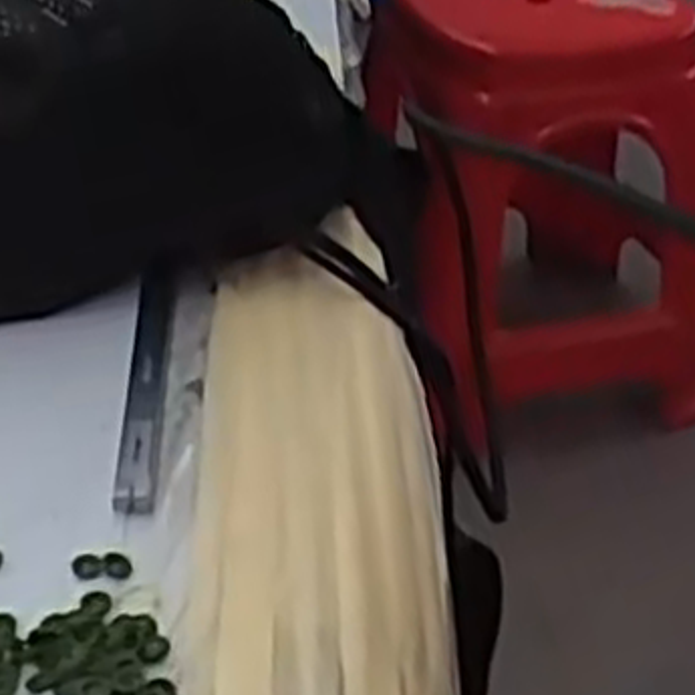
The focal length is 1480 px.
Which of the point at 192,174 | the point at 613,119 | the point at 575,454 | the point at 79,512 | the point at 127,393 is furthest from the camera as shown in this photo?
the point at 575,454

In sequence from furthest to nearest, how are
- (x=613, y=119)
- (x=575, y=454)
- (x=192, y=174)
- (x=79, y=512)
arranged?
(x=575, y=454) > (x=613, y=119) > (x=192, y=174) > (x=79, y=512)

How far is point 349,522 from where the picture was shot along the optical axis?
414 millimetres

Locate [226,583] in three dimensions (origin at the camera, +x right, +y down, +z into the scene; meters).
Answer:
(-0.032, 0.061, 0.388)

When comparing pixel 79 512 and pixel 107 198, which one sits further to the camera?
pixel 107 198

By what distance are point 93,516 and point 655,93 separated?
1247 millimetres

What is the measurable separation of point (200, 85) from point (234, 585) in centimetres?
18.2

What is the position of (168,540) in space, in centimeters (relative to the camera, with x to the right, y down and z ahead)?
(-4.9, 5.3, 40.7)

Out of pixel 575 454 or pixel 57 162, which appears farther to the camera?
pixel 575 454

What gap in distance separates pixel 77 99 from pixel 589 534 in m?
1.342

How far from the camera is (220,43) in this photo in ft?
1.597

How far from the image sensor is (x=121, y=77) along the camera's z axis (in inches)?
18.62

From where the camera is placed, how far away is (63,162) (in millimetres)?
477

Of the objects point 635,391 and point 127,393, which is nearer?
point 127,393

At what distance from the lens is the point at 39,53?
464 mm

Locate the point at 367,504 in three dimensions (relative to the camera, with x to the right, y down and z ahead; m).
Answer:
(0.005, 0.044, 0.423)

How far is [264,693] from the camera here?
359 mm

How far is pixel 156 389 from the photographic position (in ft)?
1.519

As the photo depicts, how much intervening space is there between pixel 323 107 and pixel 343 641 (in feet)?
0.702

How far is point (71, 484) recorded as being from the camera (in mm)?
423

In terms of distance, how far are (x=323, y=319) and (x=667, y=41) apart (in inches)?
45.65

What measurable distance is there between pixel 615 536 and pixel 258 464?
1.363 meters

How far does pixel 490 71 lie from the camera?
1.507 metres
